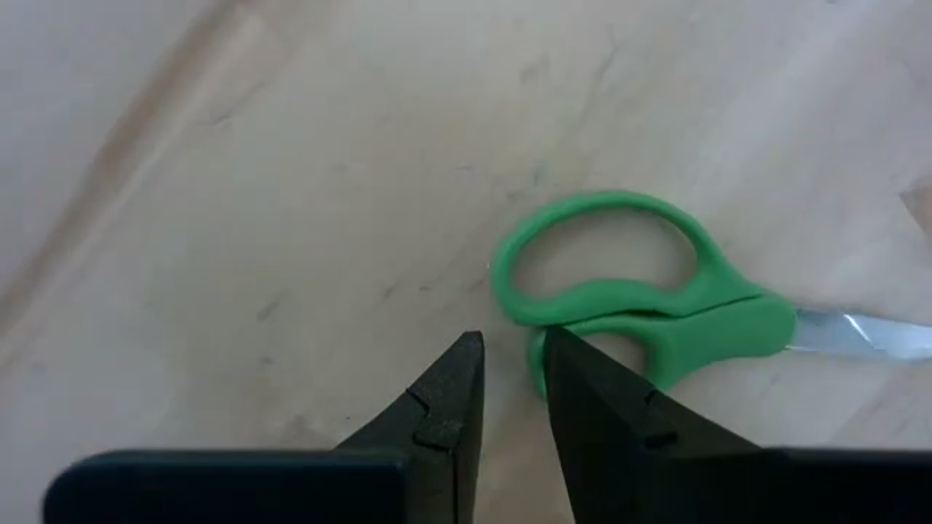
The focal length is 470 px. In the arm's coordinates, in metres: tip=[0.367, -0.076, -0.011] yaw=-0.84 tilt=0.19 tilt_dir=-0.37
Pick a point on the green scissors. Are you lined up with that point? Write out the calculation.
Green scissors: pixel (641, 299)
Going straight down, the gripper lands at: (511, 344)
Error right in the picture: about 0.029 m
Error up in the picture: about 0.012 m
Picture right, in the arm's axes = (cos(yaw), sin(yaw)) = (cos(-0.84), sin(-0.84)) = (0.667, -0.745)
Picture up, in the arm's axes = (-sin(yaw), cos(yaw)) = (0.745, 0.667)
Move = error right * picture right + error up * picture up = 0.029 * (0.667, -0.745) + 0.012 * (0.745, 0.667) = (0.028, -0.014) m
Goal = tip + move = (0.367, -0.076) + (0.028, -0.014) = (0.395, -0.090) m
Distance to move = sqrt(0.028^2 + (-0.014)^2) = 0.031 m
Lined up (within 0.02 m)? 0.031 >= 0.02, so no
